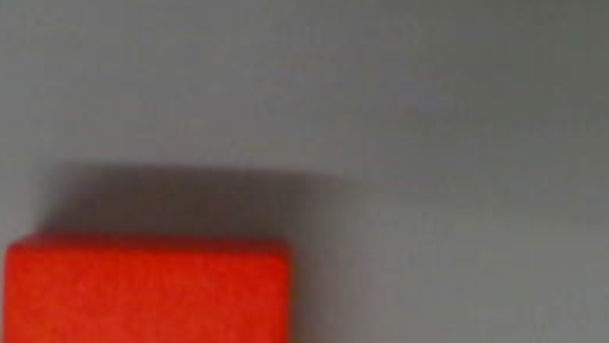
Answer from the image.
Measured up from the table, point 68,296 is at 2 centimetres.
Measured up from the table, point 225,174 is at 0 centimetres.
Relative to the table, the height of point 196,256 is 2 centimetres.
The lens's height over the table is 24 centimetres.
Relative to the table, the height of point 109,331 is 2 centimetres.
